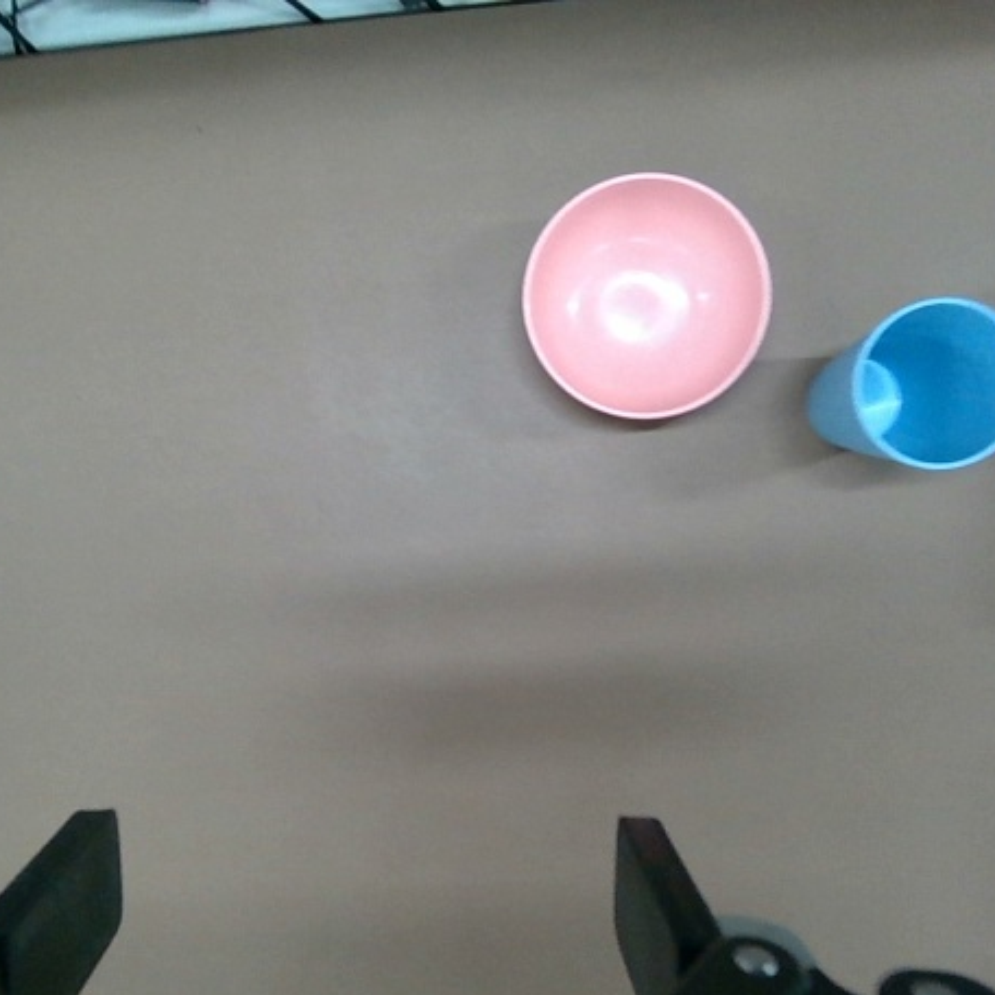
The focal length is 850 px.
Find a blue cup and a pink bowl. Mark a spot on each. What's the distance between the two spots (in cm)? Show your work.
Blue cup: at (932, 385), depth ≈ 47.1 cm
Pink bowl: at (646, 293), depth ≈ 50.6 cm
Difference in the image plane ≈ 16.4 cm
Depth difference = 50.6 − 47.1 = 3.5 cm
Distance = √(difference in the image plane² + depth difference²) = √(16.4² + 3.5²) = 16.8 cm
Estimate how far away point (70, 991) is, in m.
0.130
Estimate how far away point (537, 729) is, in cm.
54.2
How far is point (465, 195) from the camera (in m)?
0.525
